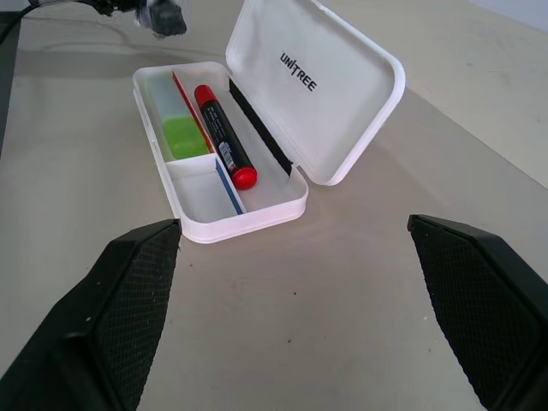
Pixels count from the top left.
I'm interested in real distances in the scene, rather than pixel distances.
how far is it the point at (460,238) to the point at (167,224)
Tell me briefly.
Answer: Around 7.4 centimeters.
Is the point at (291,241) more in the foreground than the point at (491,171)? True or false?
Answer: true
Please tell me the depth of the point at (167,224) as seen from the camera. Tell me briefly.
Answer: Depth: 9.3 centimeters.
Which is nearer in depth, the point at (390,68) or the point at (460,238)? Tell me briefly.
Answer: The point at (460,238) is closer.
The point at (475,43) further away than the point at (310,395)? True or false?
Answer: true
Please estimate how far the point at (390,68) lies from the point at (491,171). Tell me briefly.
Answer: Looks like 16.2 centimeters.
